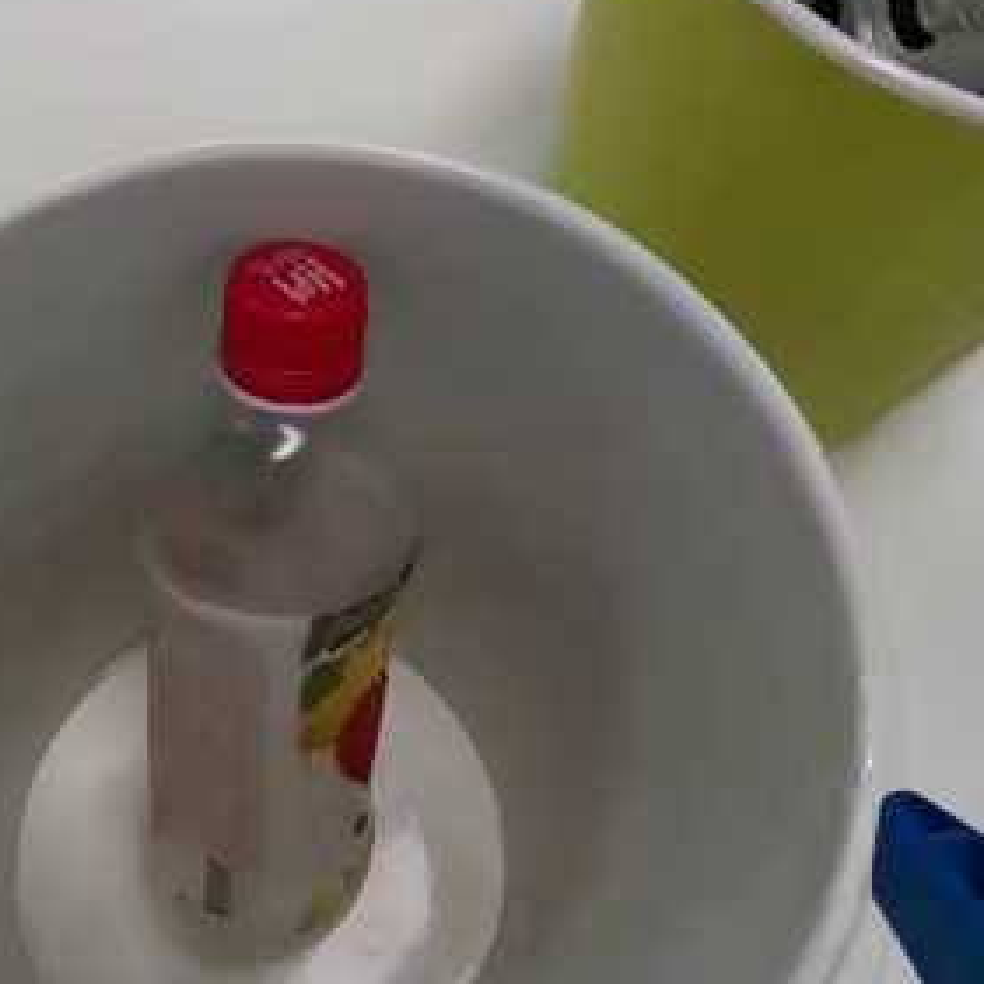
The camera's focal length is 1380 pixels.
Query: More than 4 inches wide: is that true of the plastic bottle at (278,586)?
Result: no
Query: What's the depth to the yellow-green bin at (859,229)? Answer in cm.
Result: About 35.4 centimetres from the camera.
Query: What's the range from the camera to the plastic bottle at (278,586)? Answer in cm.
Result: Around 31.4 centimetres.
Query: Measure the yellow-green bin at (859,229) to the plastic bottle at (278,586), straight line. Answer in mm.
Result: Approximately 177 millimetres.
